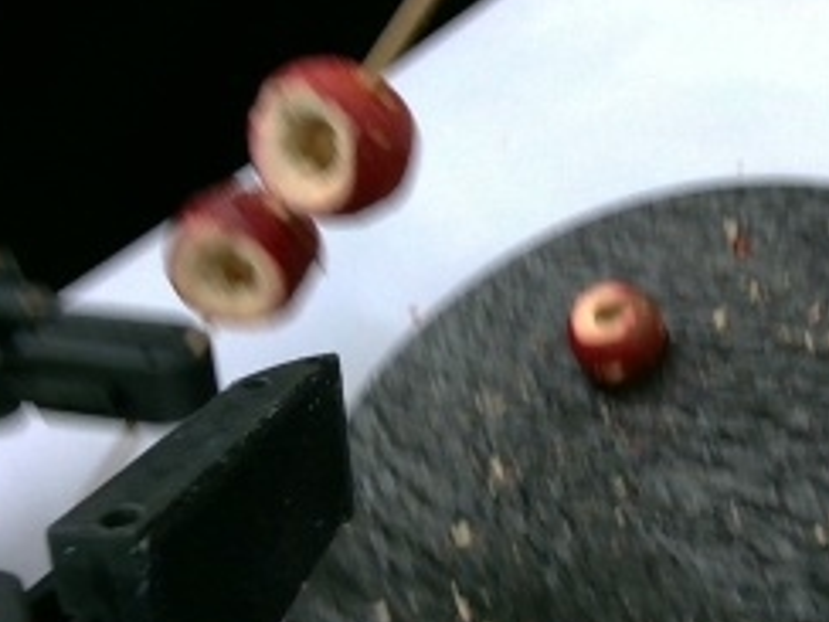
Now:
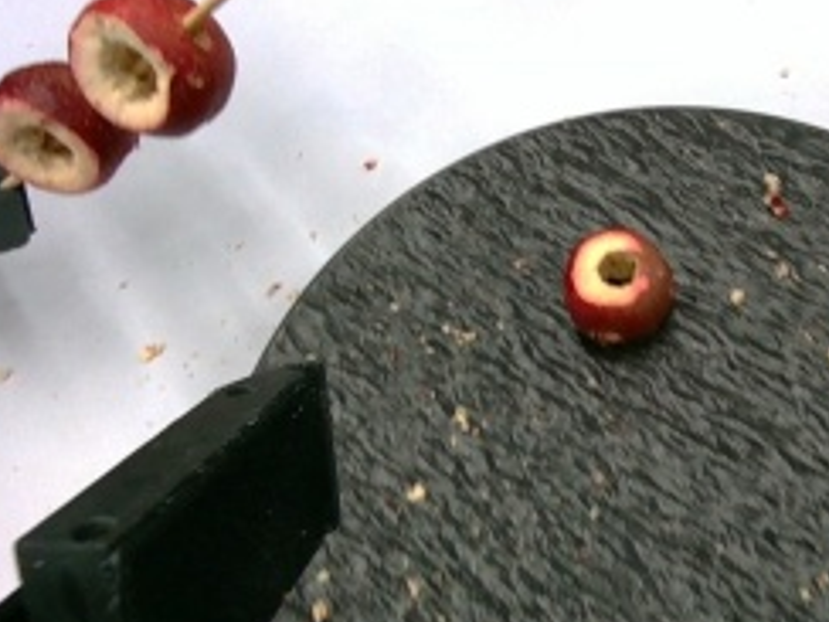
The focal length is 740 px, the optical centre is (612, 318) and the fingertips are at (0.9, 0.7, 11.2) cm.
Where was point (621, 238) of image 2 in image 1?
[609, 287]
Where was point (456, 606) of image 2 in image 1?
out of view
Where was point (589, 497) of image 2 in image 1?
[615, 510]
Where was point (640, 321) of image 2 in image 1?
[636, 354]
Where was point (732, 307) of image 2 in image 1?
[716, 334]
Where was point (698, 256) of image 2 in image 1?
[682, 300]
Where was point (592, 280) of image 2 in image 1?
[588, 324]
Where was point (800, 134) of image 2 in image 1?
[749, 193]
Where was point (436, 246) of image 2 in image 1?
[464, 343]
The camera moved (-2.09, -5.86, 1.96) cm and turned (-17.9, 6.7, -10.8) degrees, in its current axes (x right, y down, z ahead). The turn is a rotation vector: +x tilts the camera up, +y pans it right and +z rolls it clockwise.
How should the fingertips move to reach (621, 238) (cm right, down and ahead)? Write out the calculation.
Match in image 1: (609, 287)
Lens distortion: small
With the camera's turn undone = (609, 287) rotated by (17.9, -6.7, 10.8) degrees = (548, 36)
Parallax in y = 36 - 238 = -202 px
Pixels from centre = 36 - 318 = -282 px
Depth = (focal length · move down - pixels from centre · move ahead) / parallax = (740 · (-5.86) - (-282) · 1.96) / (-202) = (-4336.4 - (-552.72)) / (-202) = -3783.68 / (-202) = 18.7 cm
Right of the camera = (x - centre x) · depth / focal length = (621 - 612) · 18.7 / 740 = 0.2 cm
Down from the camera = (y - centre y) · depth / focal length = (238 - 318) · 18.7 / 740 = -2.0 cm
From the fingertips = (right, down, depth) - fingertips = (0.2, -2.0, 18.7) - (0.9, 0.7, 11.2) = (-0.7, -2.7, 7.5) cm
Between the fingers? no
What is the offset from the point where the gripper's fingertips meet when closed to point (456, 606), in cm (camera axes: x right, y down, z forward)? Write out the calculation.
Match in image 1: out of view, so can't triangulate
Depth by eye ≈ 17.1 cm
Right of the camera = (x - centre x) · depth / focal length = (456 - 612) · 17.1 / 740 = -3.6 cm
Down from the camera = (y - centre y) · depth / focal length = (606 - 318) · 17.1 / 740 = 6.7 cm
From the fingertips = (right, down, depth) - fingertips = (-3.6, 6.7, 17.1) - (0.9, 0.7, 11.2) = (-4.5, 6.0, 5.9) cm
Between the fingers? no
